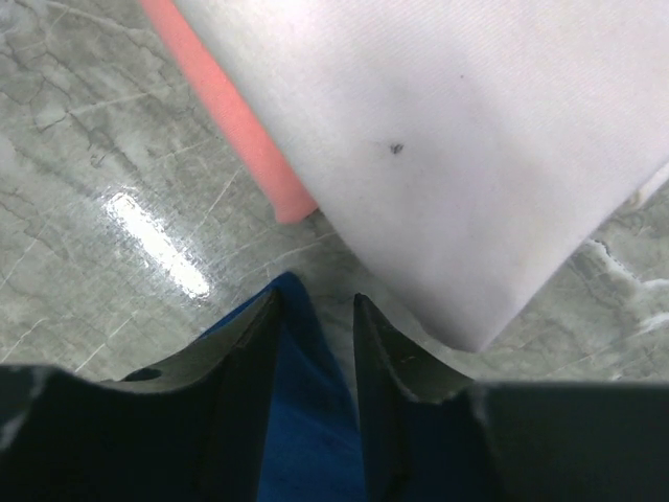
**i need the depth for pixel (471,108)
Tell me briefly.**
Pixel (471,108) sits about 72mm away.

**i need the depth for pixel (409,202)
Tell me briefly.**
Pixel (409,202) sits about 72mm away.

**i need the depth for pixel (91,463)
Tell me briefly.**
Pixel (91,463) sits about 42mm away.

